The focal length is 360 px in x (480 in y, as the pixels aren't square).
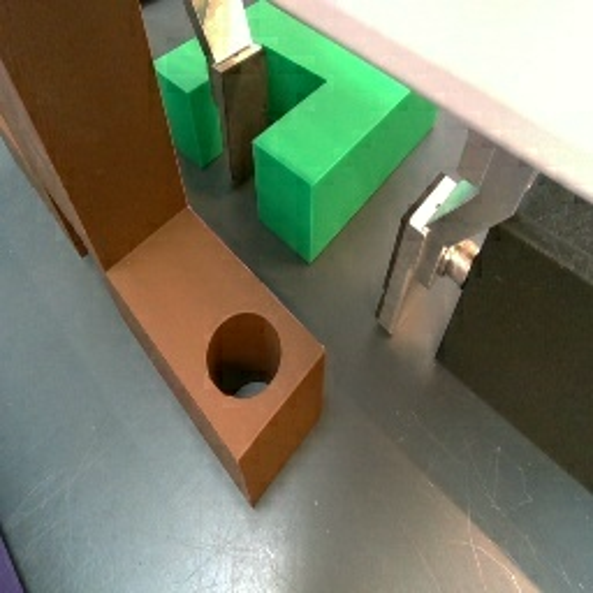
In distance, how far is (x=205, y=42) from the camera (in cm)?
14.3

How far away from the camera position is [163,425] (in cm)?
11.6

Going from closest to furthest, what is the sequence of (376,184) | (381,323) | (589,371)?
(589,371)
(381,323)
(376,184)

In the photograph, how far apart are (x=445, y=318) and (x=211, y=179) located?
113mm

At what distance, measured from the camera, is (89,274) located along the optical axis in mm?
146

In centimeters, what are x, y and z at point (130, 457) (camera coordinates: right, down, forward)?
(-4.9, 3.7, 11.1)

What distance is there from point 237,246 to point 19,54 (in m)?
0.089

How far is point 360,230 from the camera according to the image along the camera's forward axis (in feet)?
0.511

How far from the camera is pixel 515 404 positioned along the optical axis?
0.357 feet

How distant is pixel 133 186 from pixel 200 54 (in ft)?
0.302

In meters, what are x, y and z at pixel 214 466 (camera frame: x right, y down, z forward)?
(-0.023, 0.038, 0.110)

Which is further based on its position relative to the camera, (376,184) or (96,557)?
(376,184)

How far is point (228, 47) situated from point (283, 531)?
0.136 metres

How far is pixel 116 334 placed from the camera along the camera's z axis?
0.133 meters

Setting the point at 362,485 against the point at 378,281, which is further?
the point at 378,281

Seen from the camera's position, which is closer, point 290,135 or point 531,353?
point 531,353

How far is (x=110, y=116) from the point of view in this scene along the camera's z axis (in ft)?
0.290

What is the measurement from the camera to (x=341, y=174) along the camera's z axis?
0.444ft

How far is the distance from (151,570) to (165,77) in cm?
14.5

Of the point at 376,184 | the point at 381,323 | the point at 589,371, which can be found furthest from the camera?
the point at 376,184

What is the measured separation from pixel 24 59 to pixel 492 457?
0.141 m

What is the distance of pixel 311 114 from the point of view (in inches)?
5.66

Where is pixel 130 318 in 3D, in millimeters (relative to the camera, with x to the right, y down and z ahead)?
(-50, 5, 113)
